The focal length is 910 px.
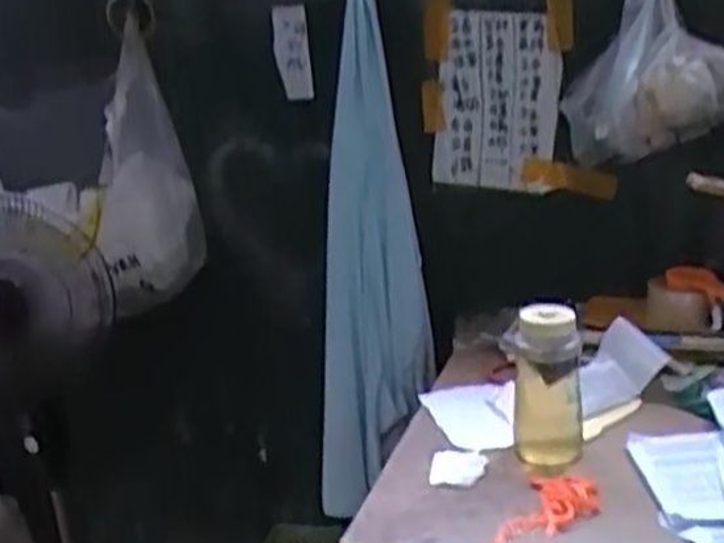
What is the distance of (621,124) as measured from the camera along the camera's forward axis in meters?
1.441

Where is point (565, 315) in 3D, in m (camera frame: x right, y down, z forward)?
(0.238, 0.052, 1.062)

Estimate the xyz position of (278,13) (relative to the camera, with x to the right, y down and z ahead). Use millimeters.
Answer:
(-153, -477, 1701)

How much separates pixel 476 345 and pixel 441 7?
58.5 cm

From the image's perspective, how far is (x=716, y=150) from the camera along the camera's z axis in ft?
4.865

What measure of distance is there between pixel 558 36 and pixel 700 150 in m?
0.312

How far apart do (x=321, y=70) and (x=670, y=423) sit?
0.963 meters

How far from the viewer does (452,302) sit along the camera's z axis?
1750mm

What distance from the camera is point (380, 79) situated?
69.40 inches

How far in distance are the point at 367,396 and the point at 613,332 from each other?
0.589 meters

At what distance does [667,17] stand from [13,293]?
1096 mm

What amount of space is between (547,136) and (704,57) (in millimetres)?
300

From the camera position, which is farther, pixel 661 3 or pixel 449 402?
pixel 661 3

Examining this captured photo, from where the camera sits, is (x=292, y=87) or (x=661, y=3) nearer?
(x=661, y=3)

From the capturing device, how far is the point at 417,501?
1024 millimetres

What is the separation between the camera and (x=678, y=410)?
1241mm

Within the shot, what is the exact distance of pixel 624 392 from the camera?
4.111ft

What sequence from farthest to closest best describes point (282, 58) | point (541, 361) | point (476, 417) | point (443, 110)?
point (282, 58)
point (443, 110)
point (476, 417)
point (541, 361)

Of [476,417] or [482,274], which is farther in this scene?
[482,274]

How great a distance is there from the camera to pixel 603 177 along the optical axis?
155.9 centimetres

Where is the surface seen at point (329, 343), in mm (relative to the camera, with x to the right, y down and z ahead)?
(-64, 140, 1767)

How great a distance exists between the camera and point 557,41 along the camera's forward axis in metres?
1.579

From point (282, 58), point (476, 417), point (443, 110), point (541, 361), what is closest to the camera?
point (541, 361)
